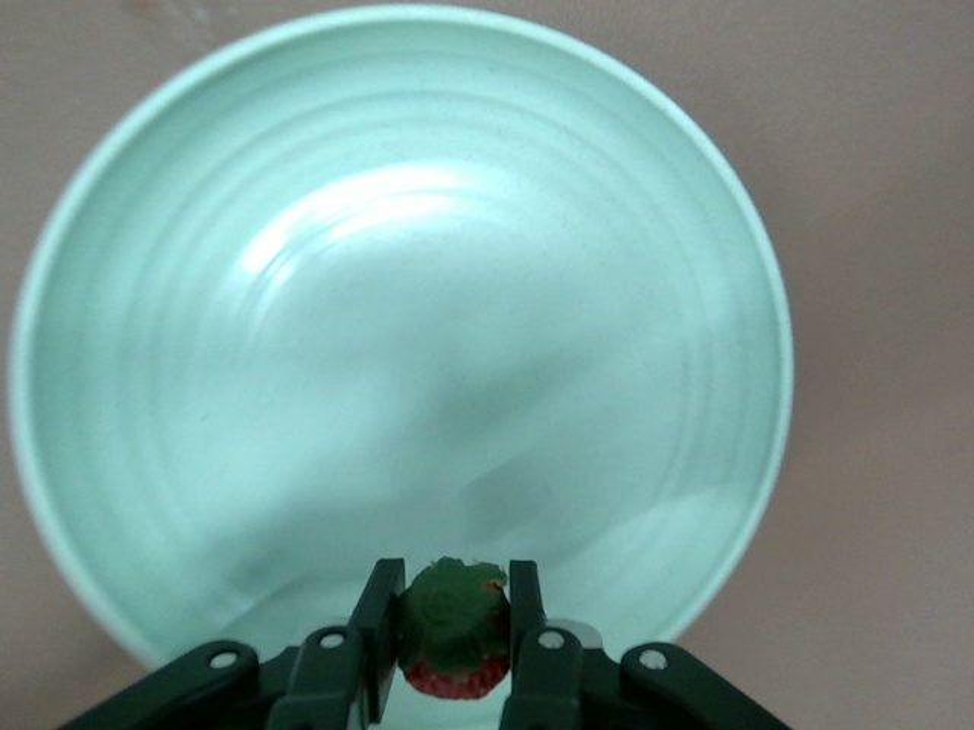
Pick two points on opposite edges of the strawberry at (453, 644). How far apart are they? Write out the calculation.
True size ≈ 3.1 cm
Edges: (453, 558), (453, 698)
Apparent size = 698 - 558 = 140 px
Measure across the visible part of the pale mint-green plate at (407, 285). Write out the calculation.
True size ≈ 19.0 cm
Edges: (15, 339), (789, 326)
Apparent size = sqrt((789 - 15)^2 + (339 - 326)^2) = 774 px
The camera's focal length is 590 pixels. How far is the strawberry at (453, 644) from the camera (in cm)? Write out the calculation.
Distance from the camera = focal length * true size / apparent size = 590 * 3.1 / 140 = 13.1 cm
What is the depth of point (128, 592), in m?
0.15
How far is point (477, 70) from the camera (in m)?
0.14
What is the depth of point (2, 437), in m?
0.16
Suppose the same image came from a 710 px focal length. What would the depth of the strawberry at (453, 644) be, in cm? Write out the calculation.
Distance from the camera = focal length * true size / apparent size = 710 * 3.1 / 140 = 15.7 cm
